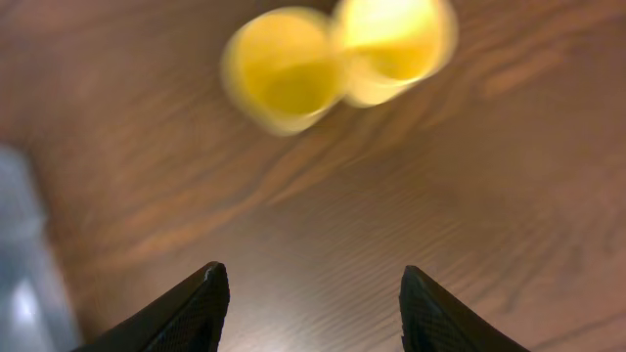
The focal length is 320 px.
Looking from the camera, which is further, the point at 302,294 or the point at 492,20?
the point at 492,20

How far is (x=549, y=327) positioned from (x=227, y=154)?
32.5 centimetres

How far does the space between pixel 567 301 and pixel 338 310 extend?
206 millimetres

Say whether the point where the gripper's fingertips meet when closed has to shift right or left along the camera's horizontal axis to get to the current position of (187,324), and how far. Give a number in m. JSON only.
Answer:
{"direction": "left", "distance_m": 0.027}

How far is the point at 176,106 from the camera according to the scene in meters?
0.288

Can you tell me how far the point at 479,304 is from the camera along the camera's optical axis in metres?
0.279

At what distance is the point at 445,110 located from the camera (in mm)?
296

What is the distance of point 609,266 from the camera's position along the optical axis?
11.28 inches

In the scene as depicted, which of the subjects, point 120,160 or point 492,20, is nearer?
point 120,160

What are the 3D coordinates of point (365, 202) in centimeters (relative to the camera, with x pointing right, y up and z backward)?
(4.9, -2.5, -28.4)

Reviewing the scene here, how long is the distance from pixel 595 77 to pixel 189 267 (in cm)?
42.0

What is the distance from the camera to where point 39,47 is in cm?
29.0

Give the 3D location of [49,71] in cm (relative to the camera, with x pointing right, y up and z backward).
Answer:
(-23.9, 9.4, -28.8)

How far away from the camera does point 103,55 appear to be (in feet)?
0.955

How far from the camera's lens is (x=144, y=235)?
27.5 centimetres

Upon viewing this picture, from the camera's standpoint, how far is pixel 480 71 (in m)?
0.302

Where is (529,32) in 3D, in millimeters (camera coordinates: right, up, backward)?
(215, 139, -308)

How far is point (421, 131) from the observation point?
29.3 cm

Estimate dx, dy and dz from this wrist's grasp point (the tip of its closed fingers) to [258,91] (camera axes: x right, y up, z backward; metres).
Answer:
(-0.034, 0.091, -0.118)

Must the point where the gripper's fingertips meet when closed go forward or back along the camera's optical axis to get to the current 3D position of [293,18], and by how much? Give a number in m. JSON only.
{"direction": "forward", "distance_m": 0.118}

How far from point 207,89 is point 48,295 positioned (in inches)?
8.68

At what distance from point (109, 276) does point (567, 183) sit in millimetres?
421

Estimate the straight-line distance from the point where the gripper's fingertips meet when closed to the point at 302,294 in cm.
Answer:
19.2

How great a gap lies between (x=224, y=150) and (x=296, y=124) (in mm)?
70
